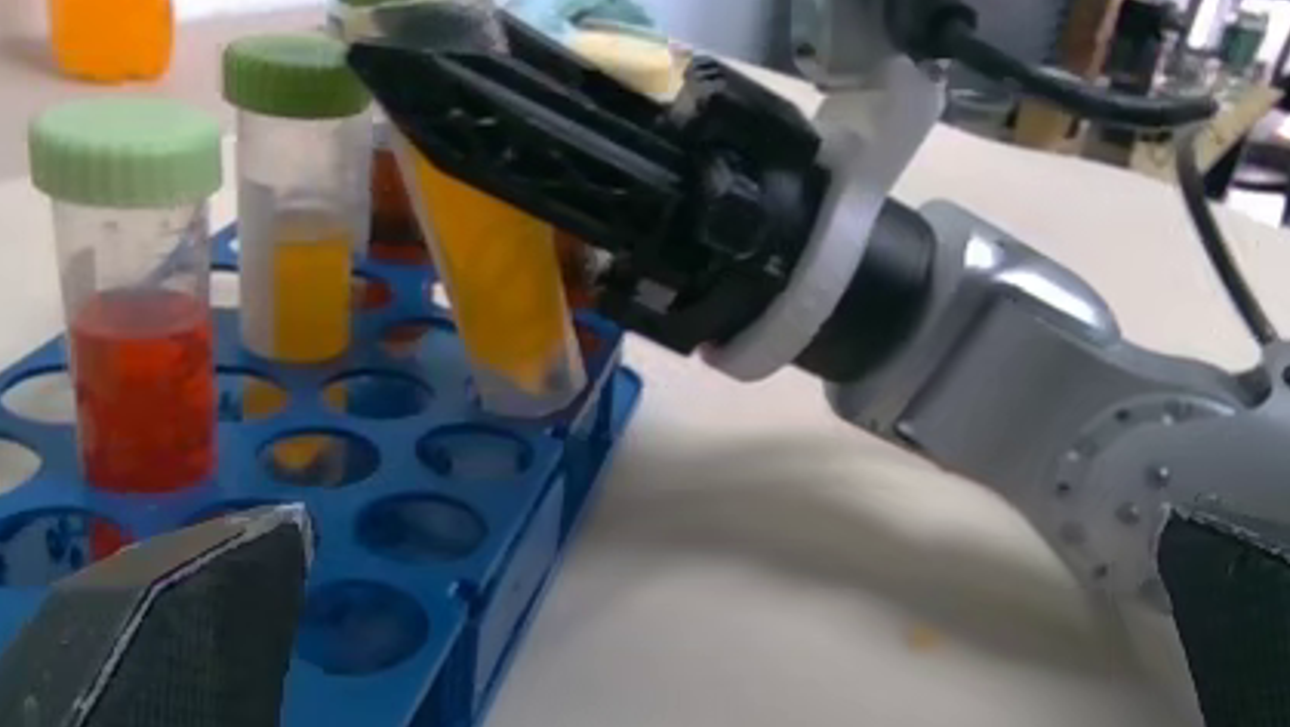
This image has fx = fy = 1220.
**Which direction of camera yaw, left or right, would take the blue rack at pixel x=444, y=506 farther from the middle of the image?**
right

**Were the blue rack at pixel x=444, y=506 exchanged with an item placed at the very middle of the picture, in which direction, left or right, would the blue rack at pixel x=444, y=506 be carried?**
right

